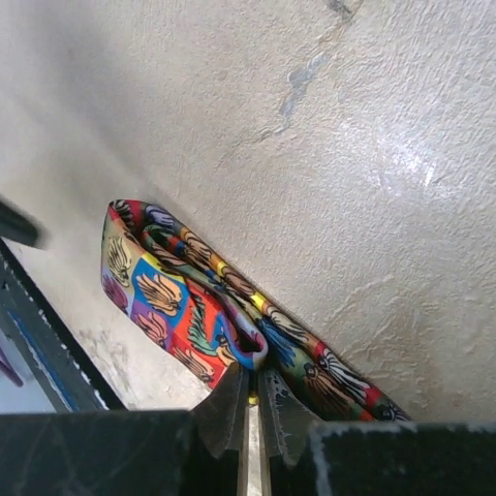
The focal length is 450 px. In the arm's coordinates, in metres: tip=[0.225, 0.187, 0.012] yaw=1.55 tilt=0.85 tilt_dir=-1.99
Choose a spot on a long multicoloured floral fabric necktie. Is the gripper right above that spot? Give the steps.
Long multicoloured floral fabric necktie: at (200, 310)
Going straight down, the gripper lands at: (275, 351)
Error right in the picture ~ -0.018 m
Error up in the picture ~ 0.016 m
Picture right, in the arm's axes = (cos(yaw), sin(yaw)) = (cos(1.55), sin(1.55)) = (0.021, 1.000)
Picture up, in the arm's axes = (-sin(yaw), cos(yaw)) = (-1.000, 0.021)
Move = error right * picture right + error up * picture up = -0.018 * (0.021, 1.000) + 0.016 * (-1.000, 0.021) = (-0.016, -0.018) m
Goal = tip + move = (0.225, 0.187) + (-0.016, -0.018) = (0.209, 0.169) m
Length of the move = sqrt((-0.016)**2 + (-0.018)**2) = 0.024 m
Lined up (within 0.02 m)? 0.024 >= 0.02, so no
